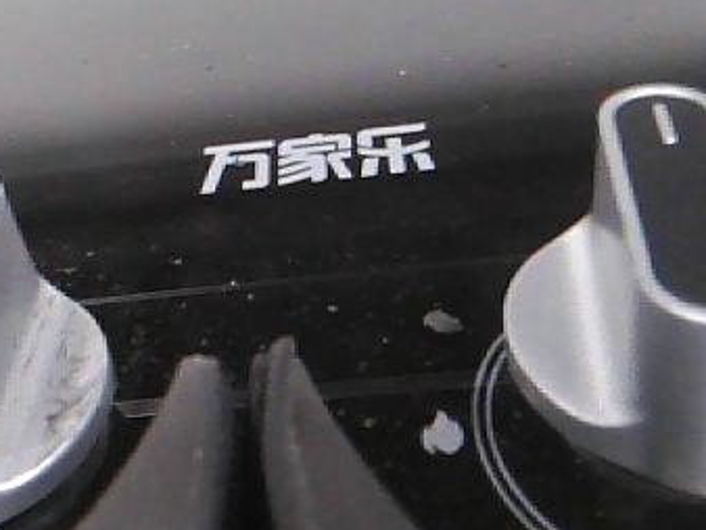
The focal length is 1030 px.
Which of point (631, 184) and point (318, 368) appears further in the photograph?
point (318, 368)

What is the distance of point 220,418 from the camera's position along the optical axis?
3.81 inches

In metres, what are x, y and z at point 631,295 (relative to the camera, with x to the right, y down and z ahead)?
(0.033, 0.003, 0.131)

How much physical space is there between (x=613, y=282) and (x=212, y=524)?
0.241 ft

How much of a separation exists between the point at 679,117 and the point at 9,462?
0.101m

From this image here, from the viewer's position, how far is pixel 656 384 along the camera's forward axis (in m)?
0.130

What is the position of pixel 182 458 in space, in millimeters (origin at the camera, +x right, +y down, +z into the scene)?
(-15, 16, 89)

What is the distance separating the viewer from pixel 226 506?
9.2 centimetres

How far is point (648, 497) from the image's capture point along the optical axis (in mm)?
148

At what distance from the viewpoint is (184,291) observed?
0.186 metres

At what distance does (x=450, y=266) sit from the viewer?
18.4cm

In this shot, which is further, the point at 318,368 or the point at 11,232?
the point at 318,368

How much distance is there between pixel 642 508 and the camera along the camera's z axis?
0.484 feet

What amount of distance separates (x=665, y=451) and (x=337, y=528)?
6.6cm

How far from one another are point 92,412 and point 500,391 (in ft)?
0.201

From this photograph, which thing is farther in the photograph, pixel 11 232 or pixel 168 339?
pixel 168 339

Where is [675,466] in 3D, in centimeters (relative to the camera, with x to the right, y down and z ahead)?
(3.9, 2.4, 13.6)

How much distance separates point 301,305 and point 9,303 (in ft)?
0.176

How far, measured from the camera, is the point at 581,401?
13.7 centimetres

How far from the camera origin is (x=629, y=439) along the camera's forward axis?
136 millimetres

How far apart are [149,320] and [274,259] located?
0.084ft
